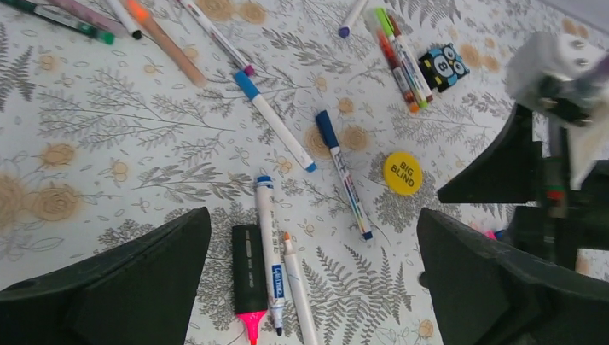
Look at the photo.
Prompt: Please identify which of the point at (171, 217) and the point at (519, 63) is nearest the camera. Tell me briefly.
Response: That's the point at (519, 63).

Prompt: Which is closer: the point at (135, 297), the point at (89, 205)? Tell me briefly.
Response: The point at (135, 297) is closer.

Prompt: In this image, is the point at (446, 22) over 0.2 m away from the camera?
Response: Yep

Prompt: Depth estimate for the point at (187, 164), please. Measure in m. Tell me briefly.
Response: Approximately 0.33 m.

Prompt: At what distance from the camera does the point at (2, 261) appear (m)? Tell me briefly.
Response: It's roughly 0.27 m from the lens.

Prompt: In three-dimensional space, how far apart are the point at (446, 22) and the point at (135, 297) (m)? Tell me briefly.
Response: Around 0.55 m.

